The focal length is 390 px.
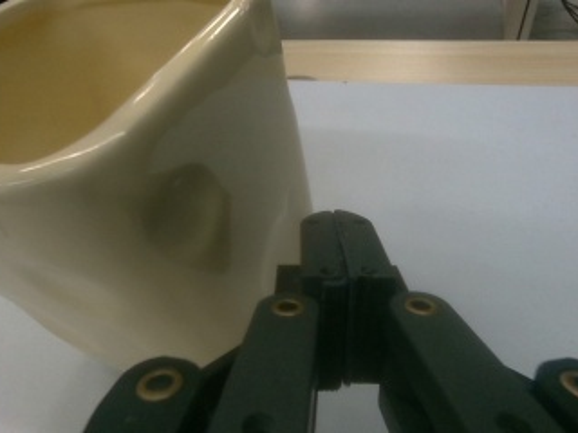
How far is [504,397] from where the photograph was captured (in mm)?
50

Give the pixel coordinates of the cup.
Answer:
(96, 170)

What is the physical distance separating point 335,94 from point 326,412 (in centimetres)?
19.0

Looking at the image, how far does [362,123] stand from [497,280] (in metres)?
0.118

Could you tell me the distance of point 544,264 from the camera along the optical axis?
15.2cm

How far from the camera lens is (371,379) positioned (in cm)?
7.8

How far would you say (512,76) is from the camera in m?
0.266

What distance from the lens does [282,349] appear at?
61 millimetres

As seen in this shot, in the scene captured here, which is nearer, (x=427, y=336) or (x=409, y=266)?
(x=427, y=336)

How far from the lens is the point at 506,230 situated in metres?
0.166

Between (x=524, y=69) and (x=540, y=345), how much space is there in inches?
8.41

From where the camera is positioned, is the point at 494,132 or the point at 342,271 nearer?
the point at 342,271

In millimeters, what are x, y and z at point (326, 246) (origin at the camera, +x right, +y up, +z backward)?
(9, -7, -90)

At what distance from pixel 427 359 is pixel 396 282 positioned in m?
0.022

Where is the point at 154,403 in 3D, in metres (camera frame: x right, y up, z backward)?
(-0.018, -0.026, -0.054)

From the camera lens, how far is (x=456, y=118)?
218mm

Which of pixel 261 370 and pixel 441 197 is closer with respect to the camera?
pixel 261 370

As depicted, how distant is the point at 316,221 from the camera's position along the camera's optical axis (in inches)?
4.16
